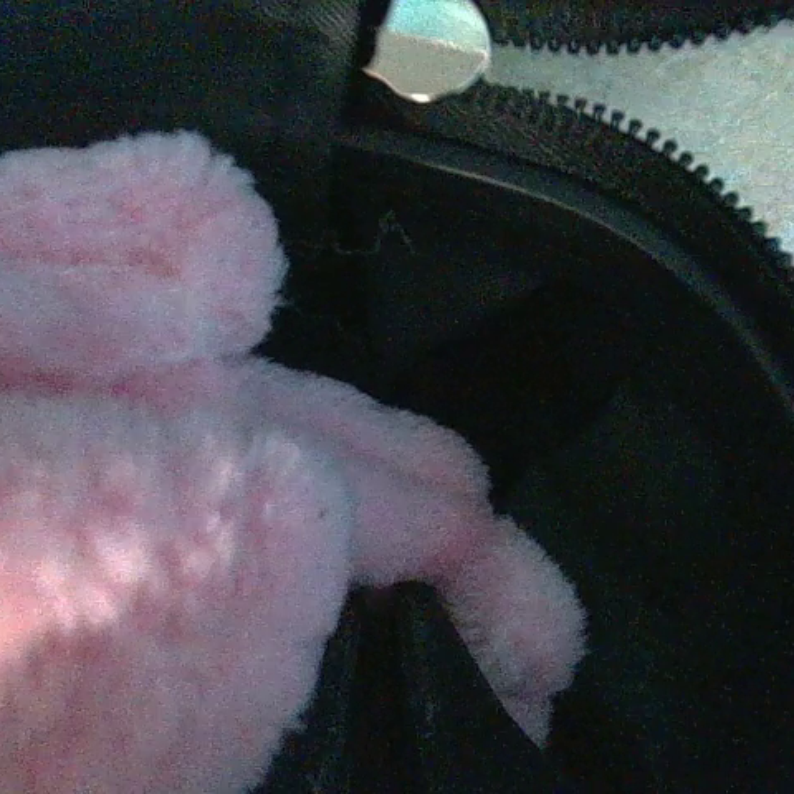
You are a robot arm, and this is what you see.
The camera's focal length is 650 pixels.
Prompt: Would you say the black zipper located at (593, 25) is left or right of the gripper?
Options: left | right
Response: right

Prompt: Check the wrist cam and decide if the hand goes up or down to aim at the black zipper located at (593, 25).
Options: down | up
Response: up

Prompt: Determine the axial distance between the fingertips and the black zipper located at (593, 25).
Options: 13 cm | 56 cm | 6 cm | 26 cm
Response: 13 cm

